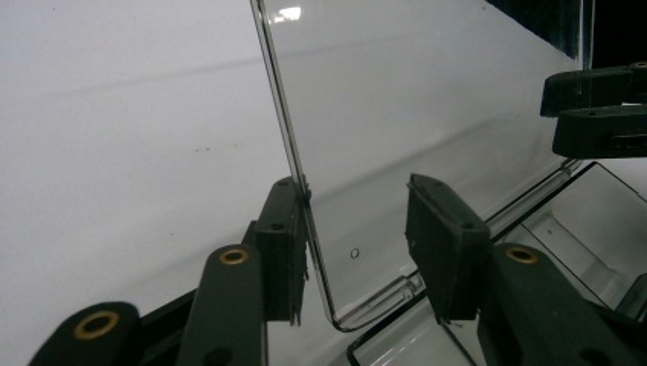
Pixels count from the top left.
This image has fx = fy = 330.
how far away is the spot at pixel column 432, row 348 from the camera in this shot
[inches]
~5.6 in

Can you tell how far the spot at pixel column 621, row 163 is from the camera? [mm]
~268 mm

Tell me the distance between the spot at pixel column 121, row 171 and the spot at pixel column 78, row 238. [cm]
~3.8 cm

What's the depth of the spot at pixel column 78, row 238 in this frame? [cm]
~13.7 cm

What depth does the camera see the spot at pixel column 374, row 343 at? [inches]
~5.4 in

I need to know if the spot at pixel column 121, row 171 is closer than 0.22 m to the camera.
Yes

